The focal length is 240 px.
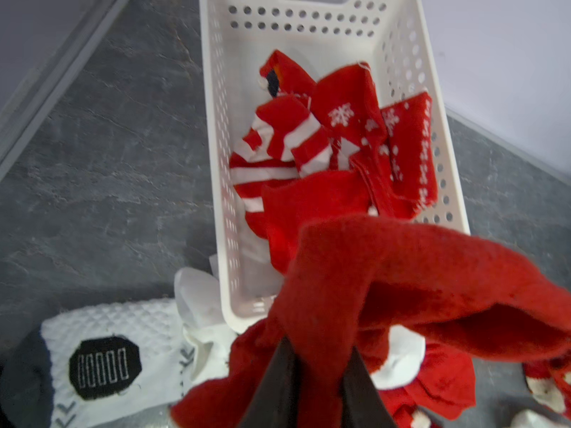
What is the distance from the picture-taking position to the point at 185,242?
0.25m

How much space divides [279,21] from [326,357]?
0.31 m

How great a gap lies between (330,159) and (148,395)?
0.25 m

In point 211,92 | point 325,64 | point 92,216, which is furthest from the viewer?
point 325,64

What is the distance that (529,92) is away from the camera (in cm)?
26.8

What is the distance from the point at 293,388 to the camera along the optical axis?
6.9 centimetres

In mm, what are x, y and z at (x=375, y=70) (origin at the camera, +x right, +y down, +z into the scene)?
(117, -173, 297)

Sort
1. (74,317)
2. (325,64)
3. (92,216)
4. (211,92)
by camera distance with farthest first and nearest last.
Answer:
(325,64) > (92,216) > (74,317) > (211,92)

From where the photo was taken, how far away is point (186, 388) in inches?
8.77

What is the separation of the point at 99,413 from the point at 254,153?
0.24 meters

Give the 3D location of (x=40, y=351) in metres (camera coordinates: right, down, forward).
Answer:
(-0.191, 0.101, 0.212)

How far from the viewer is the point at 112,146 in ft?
0.85

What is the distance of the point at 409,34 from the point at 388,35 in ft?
0.13

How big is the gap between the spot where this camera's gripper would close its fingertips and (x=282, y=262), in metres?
0.12

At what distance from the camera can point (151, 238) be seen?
0.25 metres

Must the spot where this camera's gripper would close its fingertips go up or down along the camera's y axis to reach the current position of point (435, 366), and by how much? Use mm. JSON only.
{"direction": "down", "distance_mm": 90}

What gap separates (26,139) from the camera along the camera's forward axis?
25.2cm

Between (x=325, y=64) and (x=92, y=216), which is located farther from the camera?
(x=325, y=64)

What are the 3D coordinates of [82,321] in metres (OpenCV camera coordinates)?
(-0.165, 0.083, 0.218)

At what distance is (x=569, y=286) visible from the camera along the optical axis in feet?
0.95

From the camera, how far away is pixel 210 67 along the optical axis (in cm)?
19.0

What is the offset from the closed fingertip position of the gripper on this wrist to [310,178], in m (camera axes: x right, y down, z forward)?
(0.012, -0.077, 0.106)

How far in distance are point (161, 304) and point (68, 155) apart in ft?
0.53

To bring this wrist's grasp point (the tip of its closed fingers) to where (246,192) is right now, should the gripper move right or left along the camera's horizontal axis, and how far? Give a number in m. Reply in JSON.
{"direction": "left", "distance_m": 0.046}

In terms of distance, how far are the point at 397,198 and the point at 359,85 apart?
3.76 inches

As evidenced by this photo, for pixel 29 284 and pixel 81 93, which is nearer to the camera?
pixel 29 284
